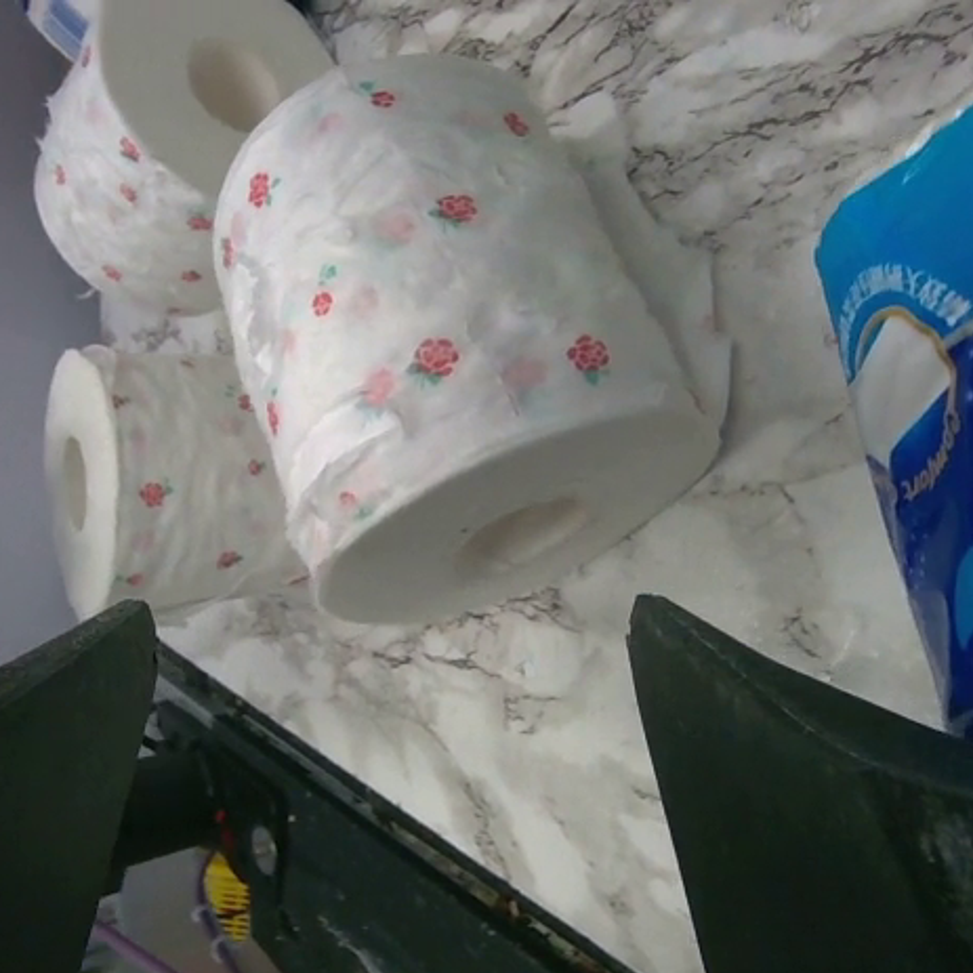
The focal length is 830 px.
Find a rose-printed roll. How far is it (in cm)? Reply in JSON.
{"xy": [463, 377], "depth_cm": 17.2}
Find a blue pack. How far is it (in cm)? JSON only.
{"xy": [953, 261], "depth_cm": 8.8}
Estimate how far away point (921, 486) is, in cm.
9.7
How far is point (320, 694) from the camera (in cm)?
42.3
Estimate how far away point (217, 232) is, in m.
0.24
